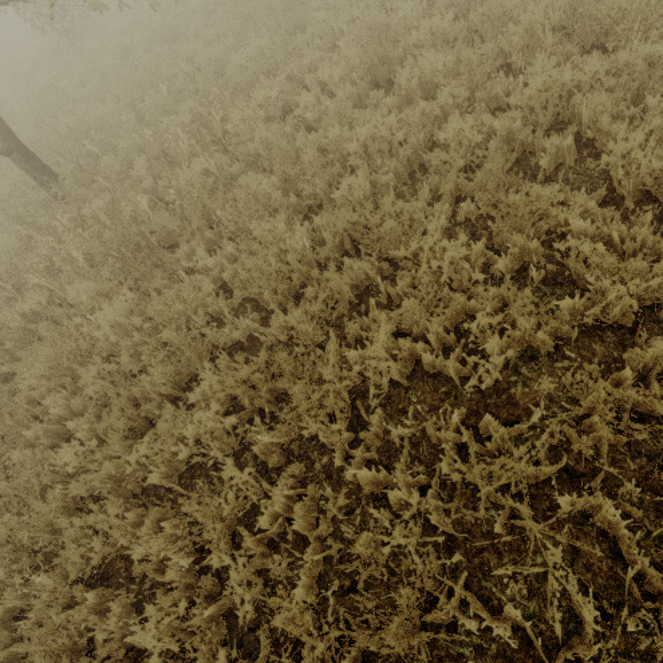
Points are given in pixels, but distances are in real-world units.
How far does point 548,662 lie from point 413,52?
696cm

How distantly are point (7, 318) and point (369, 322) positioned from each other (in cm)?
598

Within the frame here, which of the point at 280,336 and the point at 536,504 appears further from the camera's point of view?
the point at 280,336

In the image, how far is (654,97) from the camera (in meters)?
4.12

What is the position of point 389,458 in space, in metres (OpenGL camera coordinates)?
(0.49, -1.07, -3.66)

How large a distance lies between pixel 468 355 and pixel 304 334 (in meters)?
1.57

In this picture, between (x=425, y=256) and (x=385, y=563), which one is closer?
(x=385, y=563)

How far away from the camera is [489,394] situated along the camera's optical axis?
142 inches

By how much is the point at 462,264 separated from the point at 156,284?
13.2 ft

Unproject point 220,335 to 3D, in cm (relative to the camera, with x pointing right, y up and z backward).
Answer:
(-123, -4, -479)

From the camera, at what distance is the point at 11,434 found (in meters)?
5.44

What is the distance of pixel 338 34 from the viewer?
740 centimetres

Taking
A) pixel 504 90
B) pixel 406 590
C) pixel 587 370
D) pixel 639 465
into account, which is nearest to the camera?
pixel 406 590

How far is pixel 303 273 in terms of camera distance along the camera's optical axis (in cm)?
454

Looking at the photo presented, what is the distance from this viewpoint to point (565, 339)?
141 inches

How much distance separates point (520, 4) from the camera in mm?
5275

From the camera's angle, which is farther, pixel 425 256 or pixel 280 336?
pixel 280 336

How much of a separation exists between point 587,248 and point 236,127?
5.36m

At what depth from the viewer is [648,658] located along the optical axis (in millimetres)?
2524

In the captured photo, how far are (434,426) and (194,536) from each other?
2395 millimetres

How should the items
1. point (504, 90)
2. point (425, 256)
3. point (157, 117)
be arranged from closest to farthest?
point (425, 256)
point (504, 90)
point (157, 117)

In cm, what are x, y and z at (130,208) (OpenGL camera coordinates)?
(-300, 185, -639)

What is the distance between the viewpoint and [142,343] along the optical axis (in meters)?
5.29
